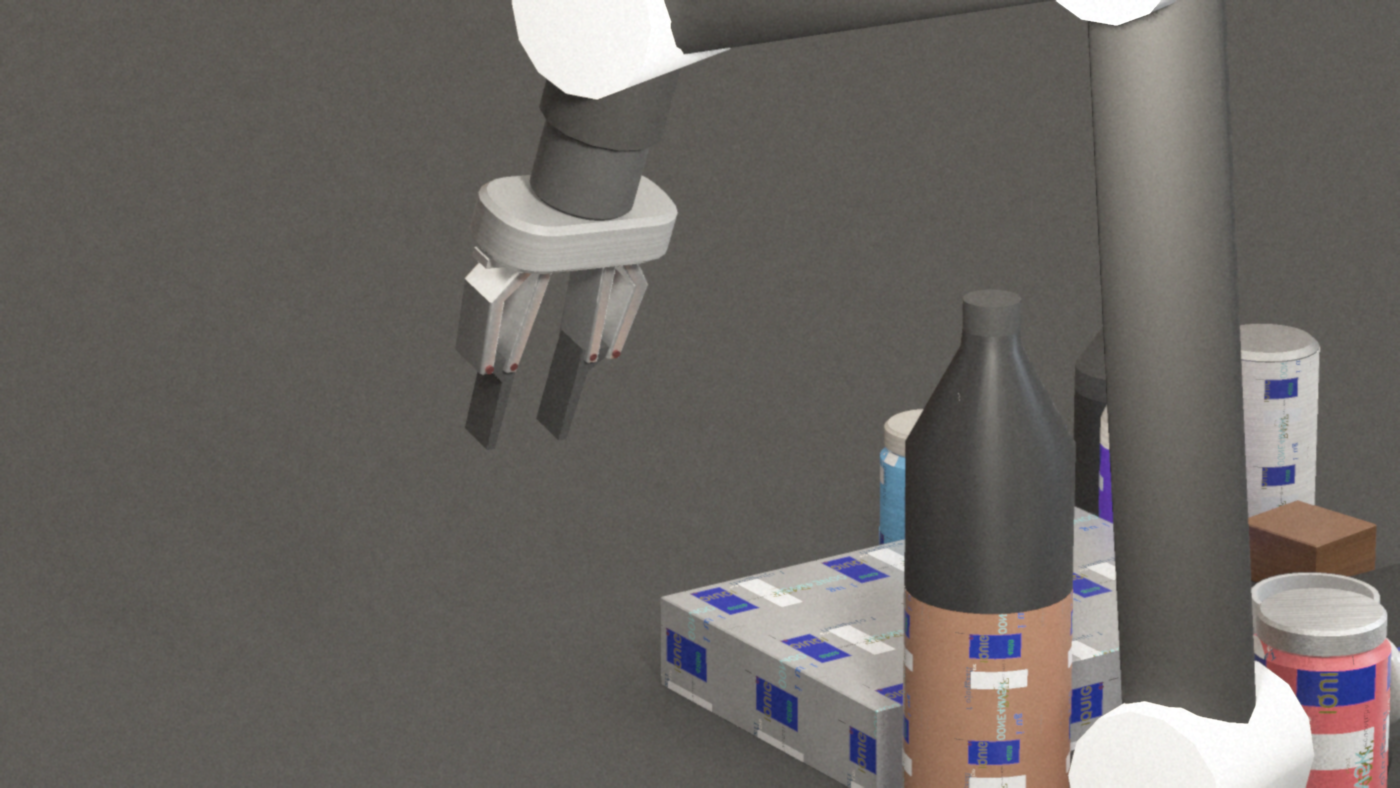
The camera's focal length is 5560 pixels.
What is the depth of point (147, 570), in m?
3.367
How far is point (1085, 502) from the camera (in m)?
3.417
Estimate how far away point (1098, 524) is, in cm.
327.8
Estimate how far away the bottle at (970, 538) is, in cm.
286.2
